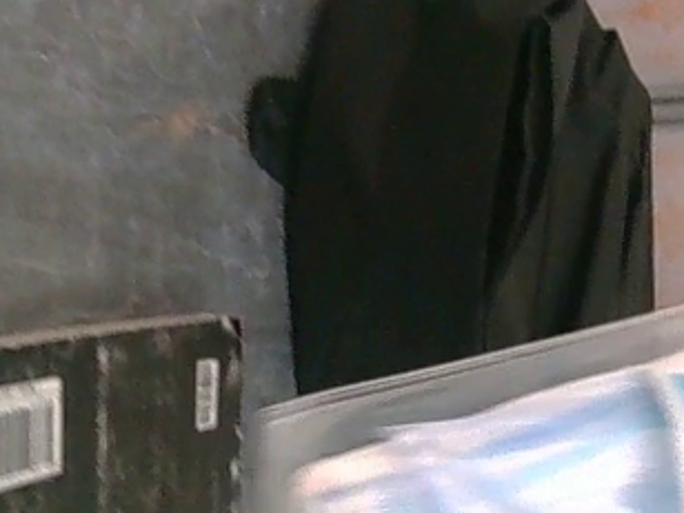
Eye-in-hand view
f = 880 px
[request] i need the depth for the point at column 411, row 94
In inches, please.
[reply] 14.9
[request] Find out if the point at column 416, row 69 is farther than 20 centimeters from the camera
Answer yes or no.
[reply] yes
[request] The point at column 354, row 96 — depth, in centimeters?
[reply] 39.1
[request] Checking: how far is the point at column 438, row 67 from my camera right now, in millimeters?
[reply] 375
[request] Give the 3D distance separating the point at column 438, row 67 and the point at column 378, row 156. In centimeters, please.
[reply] 4.5
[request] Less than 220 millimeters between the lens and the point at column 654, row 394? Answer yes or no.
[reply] yes
